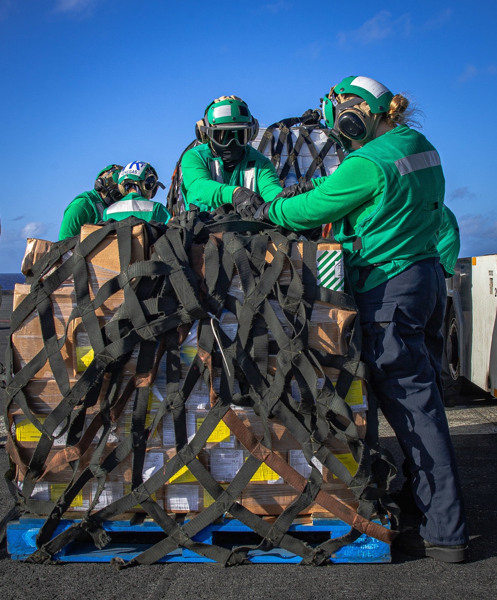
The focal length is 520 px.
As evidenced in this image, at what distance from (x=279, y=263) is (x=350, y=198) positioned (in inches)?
22.1

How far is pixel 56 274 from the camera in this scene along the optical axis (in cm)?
281

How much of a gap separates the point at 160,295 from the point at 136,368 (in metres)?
0.41

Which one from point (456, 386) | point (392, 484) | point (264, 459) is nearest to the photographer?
point (264, 459)

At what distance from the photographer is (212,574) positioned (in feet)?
8.93

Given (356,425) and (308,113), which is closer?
(356,425)

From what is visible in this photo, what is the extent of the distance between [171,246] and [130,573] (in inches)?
68.4

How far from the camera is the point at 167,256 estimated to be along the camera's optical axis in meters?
2.75

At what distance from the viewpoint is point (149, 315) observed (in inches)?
107

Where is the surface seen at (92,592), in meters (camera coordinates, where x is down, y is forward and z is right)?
(1.45, 2.58, -0.77)

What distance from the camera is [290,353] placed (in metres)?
2.69

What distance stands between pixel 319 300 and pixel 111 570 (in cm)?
181

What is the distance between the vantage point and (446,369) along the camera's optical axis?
22.7 ft

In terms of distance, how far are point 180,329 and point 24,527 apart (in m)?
1.40

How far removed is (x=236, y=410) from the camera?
9.20 feet

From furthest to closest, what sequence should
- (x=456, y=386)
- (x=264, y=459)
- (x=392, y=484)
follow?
1. (x=456, y=386)
2. (x=392, y=484)
3. (x=264, y=459)

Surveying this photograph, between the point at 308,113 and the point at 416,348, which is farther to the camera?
the point at 308,113

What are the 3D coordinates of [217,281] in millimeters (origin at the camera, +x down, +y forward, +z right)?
(-96, 2754, -161)

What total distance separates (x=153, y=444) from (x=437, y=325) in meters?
1.84

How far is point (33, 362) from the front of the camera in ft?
9.16

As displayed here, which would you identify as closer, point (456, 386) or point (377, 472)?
point (377, 472)

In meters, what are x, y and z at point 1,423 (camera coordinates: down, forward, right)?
(1.39, 5.86, -2.77)

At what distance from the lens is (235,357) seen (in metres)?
2.69
